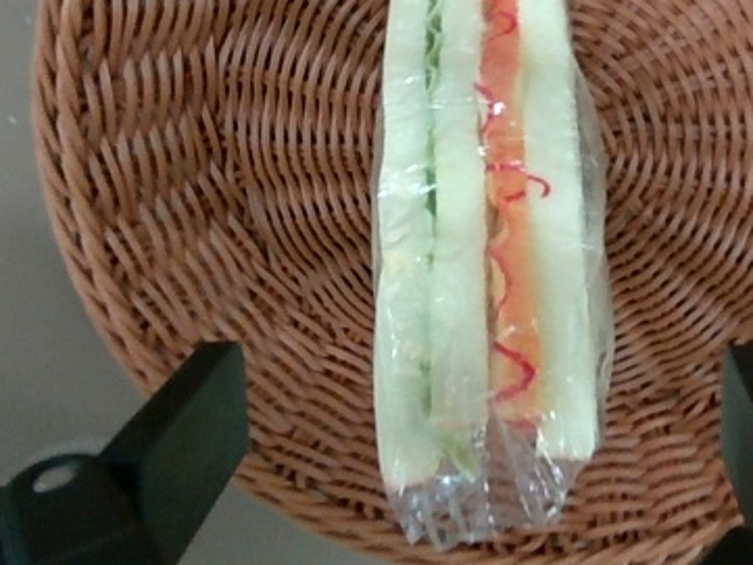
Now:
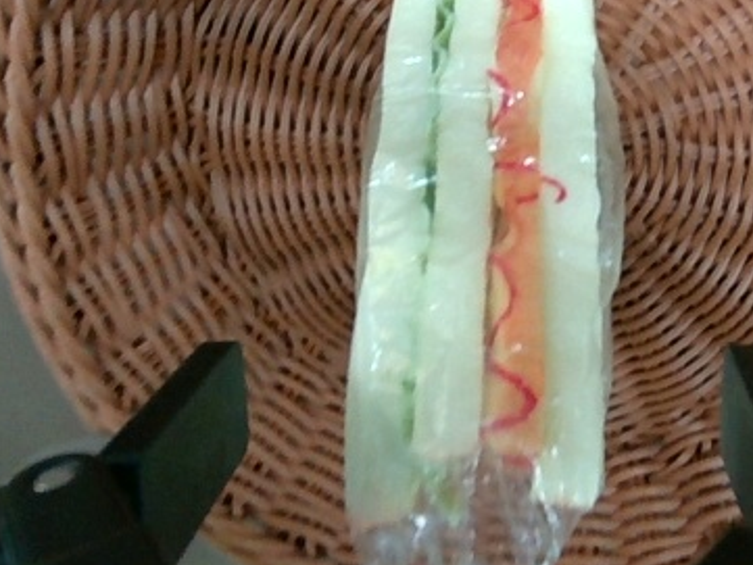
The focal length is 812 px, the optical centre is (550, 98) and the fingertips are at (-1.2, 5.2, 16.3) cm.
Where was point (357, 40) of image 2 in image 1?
[363, 57]
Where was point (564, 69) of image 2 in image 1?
[541, 77]
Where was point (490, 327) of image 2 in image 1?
[491, 312]
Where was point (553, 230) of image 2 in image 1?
[540, 222]
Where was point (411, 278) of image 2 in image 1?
[420, 275]
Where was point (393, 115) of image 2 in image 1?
[394, 131]
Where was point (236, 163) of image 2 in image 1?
[267, 177]
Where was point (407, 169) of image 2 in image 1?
[410, 179]
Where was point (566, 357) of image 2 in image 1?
[557, 333]
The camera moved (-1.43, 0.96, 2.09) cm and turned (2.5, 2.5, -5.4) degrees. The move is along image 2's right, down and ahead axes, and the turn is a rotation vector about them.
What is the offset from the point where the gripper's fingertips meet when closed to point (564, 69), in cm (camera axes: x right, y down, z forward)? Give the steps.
Match in image 1: (541, 77)
Lens distortion: small
Without the rotation = (541, 77) rotated by (-2.5, -2.5, 5.4) degrees = (506, 110)
Disparity in x = 506 - 564 = -58 px
Pixels from centre = 506 - 550 = -44 px
Depth = (focal length * move right - pixels from centre * move ahead) / disparity = (812 * (-1.43) - (-44) * 2.09) / (-58) = (-1161.16 - (-91.96)) / (-58) = -1069.2 / (-58) = 18.4 cm
Right of the camera = (x - centre x) * depth / focal length = (564 - 550) * 18.4 / 812 = 0.3 cm
Down from the camera = (y - centre y) * depth / focal length = (69 - 98) * 18.4 / 812 = -0.7 cm
Offset = (right, down, depth) - fingertips = (0.3, -0.7, 18.4) - (-1.2, 5.2, 16.3) = (1.5, -5.9, 2.1) cm
If I closed now, would that point be between the fingertips? no
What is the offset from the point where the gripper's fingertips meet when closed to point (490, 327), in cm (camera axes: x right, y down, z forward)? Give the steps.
Match in image 1: (491, 312)
Lens distortion: small
Without the rotation = (491, 312) rotated by (-2.5, -2.5, 5.4) degrees = (432, 343)
Disparity in x = 432 - 490 = -58 px
Pixels from centre = 432 - 550 = -118 px
Depth = (focal length * move right - pixels from centre * move ahead) / disparity = (812 * (-1.43) - (-118) * 2.09) / (-58) = (-1161.16 - (-246.62)) / (-58) = -914.54 / (-58) = 15.8 cm
Right of the camera = (x - centre x) * depth / focal length = (490 - 550) * 15.8 / 812 = -1.2 cm
Down from the camera = (y - centre y) * depth / focal length = (327 - 98) * 15.8 / 812 = 4.5 cm
Offset = (right, down, depth) - fingertips = (-1.2, 4.5, 15.8) - (-1.2, 5.2, 16.3) = (0.0, -0.7, -0.5) cm
If I closed now, would that point be between the fingertips? yes
